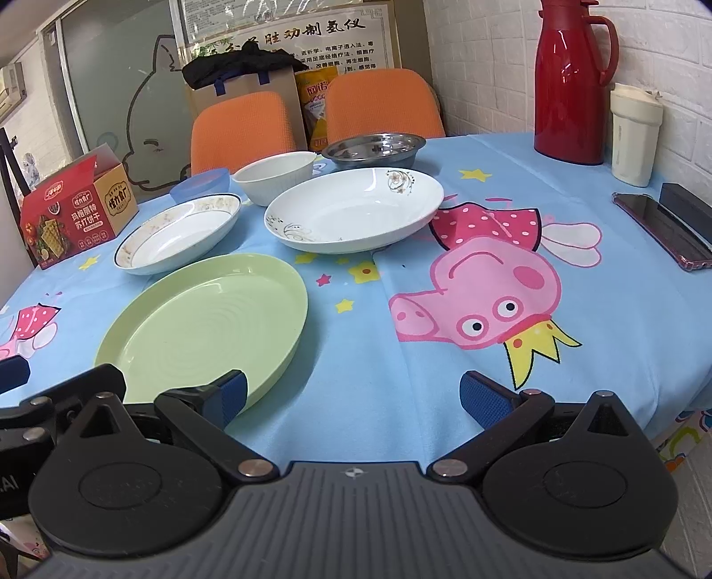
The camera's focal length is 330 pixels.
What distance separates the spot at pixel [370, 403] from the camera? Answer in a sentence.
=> The distance from the camera to the spot at pixel [370, 403] comes out to 0.170 metres.
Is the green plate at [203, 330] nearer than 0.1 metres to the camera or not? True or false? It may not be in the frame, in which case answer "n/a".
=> false
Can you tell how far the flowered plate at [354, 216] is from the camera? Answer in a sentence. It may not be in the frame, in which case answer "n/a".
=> The flowered plate at [354, 216] lies at roughly 0.343 metres from the camera.
